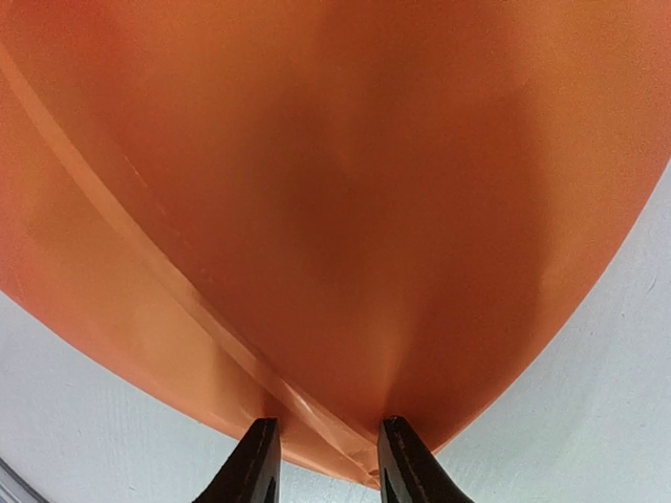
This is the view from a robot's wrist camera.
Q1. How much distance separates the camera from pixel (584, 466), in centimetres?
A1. 8.5 centimetres.

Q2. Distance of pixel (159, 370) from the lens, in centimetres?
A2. 10.3 centimetres.

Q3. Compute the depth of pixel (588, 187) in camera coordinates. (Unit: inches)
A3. 2.9 inches.

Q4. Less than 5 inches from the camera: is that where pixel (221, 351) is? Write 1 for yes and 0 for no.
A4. 1

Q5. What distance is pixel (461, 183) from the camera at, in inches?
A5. 3.1 inches.

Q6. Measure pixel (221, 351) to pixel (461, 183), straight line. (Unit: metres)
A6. 0.077 metres.

